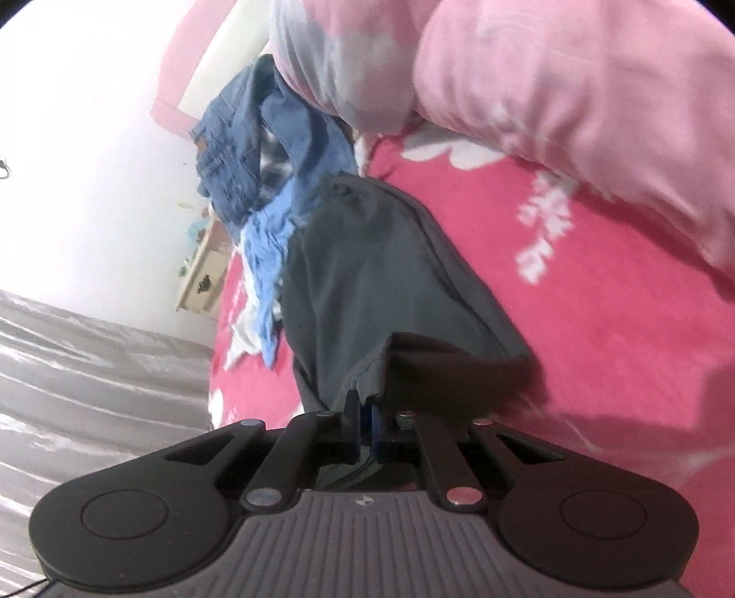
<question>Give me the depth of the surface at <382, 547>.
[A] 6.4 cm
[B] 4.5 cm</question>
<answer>[B] 4.5 cm</answer>
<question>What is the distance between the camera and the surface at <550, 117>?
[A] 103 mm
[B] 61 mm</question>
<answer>[A] 103 mm</answer>
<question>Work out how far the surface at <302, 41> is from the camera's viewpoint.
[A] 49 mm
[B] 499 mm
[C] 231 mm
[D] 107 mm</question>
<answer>[C] 231 mm</answer>
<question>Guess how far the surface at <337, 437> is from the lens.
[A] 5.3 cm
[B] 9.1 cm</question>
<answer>[B] 9.1 cm</answer>
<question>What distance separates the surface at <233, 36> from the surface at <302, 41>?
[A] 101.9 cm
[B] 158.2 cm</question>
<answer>[A] 101.9 cm</answer>
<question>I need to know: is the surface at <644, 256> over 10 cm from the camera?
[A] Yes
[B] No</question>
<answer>[A] Yes</answer>
